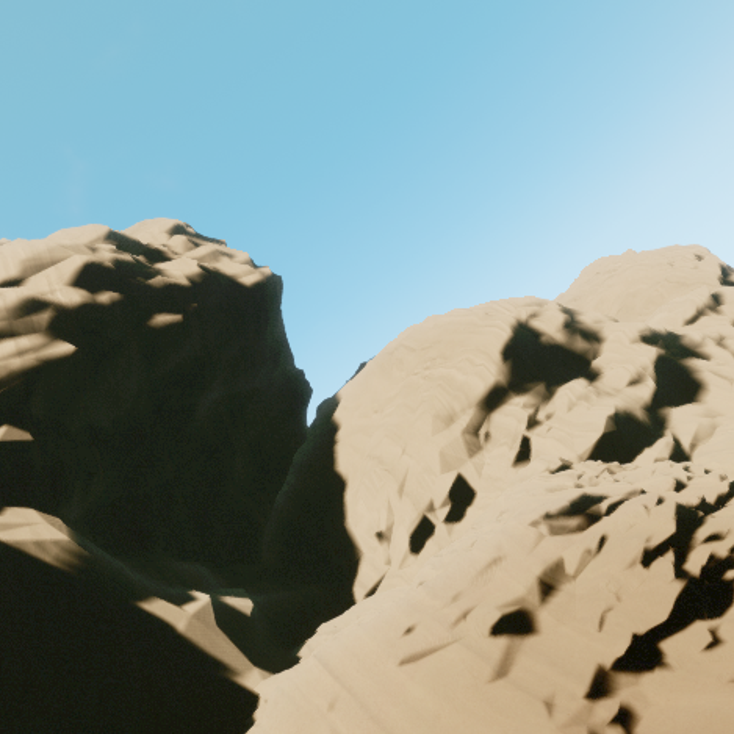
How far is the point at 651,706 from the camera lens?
10.9m

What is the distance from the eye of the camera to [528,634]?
39.4ft

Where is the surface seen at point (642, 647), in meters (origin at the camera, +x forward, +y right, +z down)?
(11.97, 5.79, 5.87)

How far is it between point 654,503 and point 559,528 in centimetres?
236

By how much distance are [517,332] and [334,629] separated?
1593cm

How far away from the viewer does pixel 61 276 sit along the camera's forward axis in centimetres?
2648

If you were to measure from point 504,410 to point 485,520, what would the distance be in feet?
18.5

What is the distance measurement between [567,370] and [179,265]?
25.5 meters

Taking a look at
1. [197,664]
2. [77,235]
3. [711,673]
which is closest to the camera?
[711,673]

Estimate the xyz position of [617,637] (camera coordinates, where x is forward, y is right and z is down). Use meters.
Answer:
(11.66, 5.15, 5.55)

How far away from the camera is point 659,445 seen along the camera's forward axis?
815 inches

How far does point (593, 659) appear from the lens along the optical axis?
11.4 meters

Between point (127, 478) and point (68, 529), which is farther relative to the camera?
point (127, 478)

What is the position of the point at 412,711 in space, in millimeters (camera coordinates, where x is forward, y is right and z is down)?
(10603, 802, 6574)

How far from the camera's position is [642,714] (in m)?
10.7

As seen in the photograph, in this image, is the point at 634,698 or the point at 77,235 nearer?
the point at 634,698

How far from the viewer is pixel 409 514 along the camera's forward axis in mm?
20328

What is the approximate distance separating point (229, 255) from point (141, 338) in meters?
16.0

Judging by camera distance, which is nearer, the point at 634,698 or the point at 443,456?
the point at 634,698

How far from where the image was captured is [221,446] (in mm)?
28366

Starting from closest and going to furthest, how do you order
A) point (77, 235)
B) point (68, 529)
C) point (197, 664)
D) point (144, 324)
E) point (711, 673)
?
point (711, 673) → point (197, 664) → point (68, 529) → point (144, 324) → point (77, 235)

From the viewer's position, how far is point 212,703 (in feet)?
48.7

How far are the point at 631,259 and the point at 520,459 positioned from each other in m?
39.2
